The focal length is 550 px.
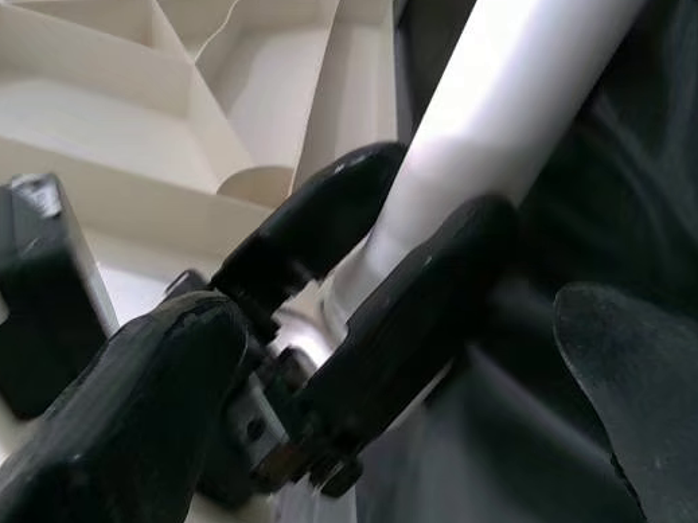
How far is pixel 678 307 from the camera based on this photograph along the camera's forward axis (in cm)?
7.6

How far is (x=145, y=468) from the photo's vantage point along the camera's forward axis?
6.5 centimetres

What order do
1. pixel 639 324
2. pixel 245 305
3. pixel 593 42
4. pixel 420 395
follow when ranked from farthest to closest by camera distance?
1. pixel 245 305
2. pixel 420 395
3. pixel 593 42
4. pixel 639 324

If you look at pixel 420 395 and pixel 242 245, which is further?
pixel 242 245

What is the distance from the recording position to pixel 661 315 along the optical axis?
73mm

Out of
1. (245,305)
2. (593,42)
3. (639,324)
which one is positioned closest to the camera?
(639,324)

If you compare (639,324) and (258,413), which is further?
(258,413)

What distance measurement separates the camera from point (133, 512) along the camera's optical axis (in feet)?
0.206

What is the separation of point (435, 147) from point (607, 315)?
0.064 metres

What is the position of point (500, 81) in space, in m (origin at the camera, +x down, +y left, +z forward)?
(-0.040, -0.033, 0.117)

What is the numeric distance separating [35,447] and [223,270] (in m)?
0.116

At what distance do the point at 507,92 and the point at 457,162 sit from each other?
0.019 meters

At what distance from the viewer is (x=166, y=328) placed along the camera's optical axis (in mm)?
76

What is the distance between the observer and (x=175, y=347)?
0.074 m

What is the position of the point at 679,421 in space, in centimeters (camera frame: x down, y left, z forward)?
(2.0, -4.2, 6.8)

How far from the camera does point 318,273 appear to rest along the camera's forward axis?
0.574 ft

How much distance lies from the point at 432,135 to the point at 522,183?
0.082 feet

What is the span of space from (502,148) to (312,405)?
73mm

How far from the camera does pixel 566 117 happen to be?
0.122 m

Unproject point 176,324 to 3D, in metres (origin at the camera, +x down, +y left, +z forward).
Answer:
(0.009, 0.025, 0.078)

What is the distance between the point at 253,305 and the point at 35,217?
8.3 centimetres

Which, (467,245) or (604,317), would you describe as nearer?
(604,317)

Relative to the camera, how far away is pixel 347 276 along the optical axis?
0.566ft
